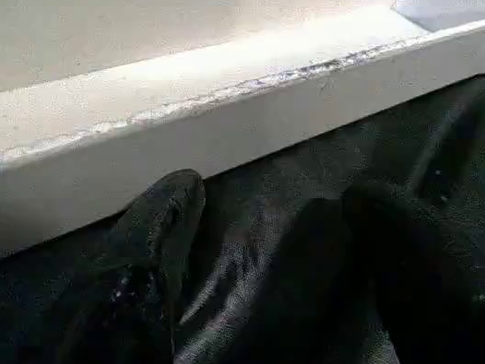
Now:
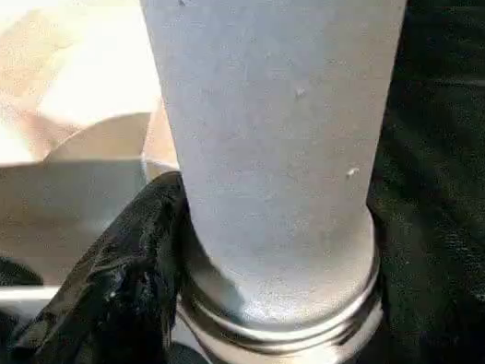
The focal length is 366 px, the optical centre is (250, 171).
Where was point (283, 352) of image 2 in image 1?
out of view
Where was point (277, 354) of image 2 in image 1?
out of view
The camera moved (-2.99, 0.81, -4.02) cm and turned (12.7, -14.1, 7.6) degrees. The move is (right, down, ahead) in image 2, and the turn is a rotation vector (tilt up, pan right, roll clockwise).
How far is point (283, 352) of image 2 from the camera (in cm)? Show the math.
In image 1: out of view, so can't triangulate
Depth ~ 8.4 cm
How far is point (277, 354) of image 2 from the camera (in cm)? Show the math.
In image 1: out of view, so can't triangulate
Depth ~ 8.4 cm
